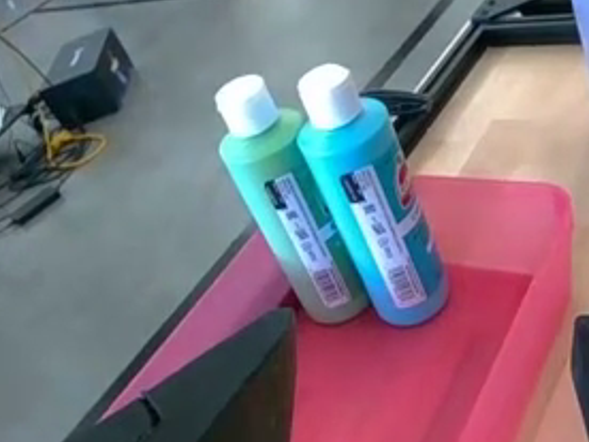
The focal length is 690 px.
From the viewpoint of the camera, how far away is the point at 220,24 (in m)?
3.536

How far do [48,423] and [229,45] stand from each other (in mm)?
2024

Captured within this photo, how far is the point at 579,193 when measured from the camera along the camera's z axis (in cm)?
44.9

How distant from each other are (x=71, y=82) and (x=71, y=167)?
44.1 centimetres

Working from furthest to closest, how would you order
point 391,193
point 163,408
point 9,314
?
point 9,314
point 391,193
point 163,408

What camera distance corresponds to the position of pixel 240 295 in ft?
1.452

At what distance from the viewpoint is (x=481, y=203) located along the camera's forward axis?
399mm

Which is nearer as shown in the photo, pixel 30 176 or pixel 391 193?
pixel 391 193

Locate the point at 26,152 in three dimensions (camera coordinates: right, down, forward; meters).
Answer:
(-1.156, -0.299, 3.162)

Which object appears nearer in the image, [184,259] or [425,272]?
[425,272]

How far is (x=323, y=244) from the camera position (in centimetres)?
40.1

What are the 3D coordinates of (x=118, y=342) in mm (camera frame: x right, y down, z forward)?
(-472, 332, 1949)

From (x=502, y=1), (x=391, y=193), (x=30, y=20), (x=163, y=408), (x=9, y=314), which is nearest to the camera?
(x=163, y=408)

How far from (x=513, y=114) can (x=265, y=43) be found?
8.887 ft

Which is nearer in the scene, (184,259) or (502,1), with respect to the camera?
(502,1)

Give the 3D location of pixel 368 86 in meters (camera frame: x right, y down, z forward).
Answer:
(0.273, -0.489, 2.502)

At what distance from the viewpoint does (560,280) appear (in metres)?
0.358

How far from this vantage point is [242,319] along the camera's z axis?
44.3cm

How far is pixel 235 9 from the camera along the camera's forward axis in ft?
11.885

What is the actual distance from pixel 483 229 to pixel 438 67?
0.846 feet

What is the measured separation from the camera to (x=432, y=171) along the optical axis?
0.532 meters

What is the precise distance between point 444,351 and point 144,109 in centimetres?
284.6

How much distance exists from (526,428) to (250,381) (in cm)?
29.6
